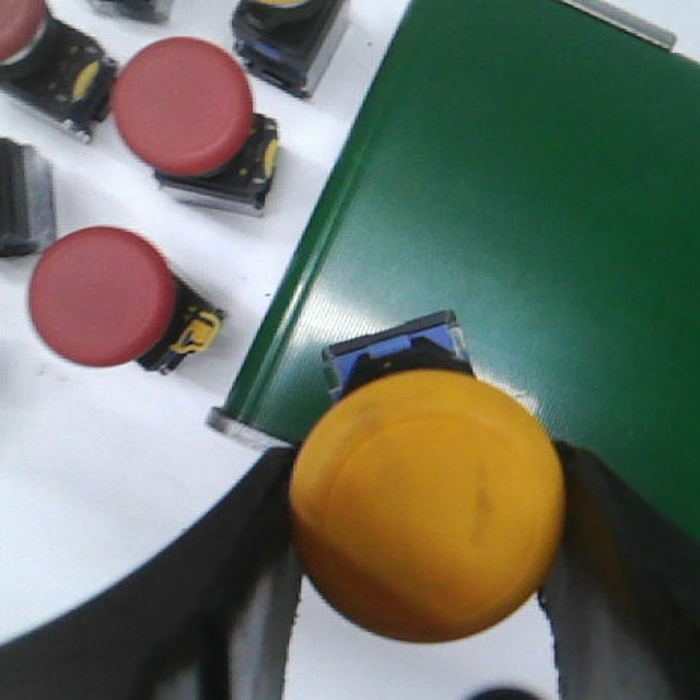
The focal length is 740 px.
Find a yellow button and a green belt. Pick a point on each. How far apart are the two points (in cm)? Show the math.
Yellow button: at (428, 505), depth ~ 10.1 cm
Green belt: at (652, 301), depth ~ 22.0 cm
Offset in the image plane ~ 7.4 cm
Depth offset = 22.0 - 10.1 = 11.9 cm
Total distance = sqrt(offset in the image plane**2 + depth offset**2) = sqrt(7.4**2 + 11.9**2) = 14.0 cm
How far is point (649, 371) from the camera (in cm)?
21.9
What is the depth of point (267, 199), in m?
0.28
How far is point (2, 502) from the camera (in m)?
0.27
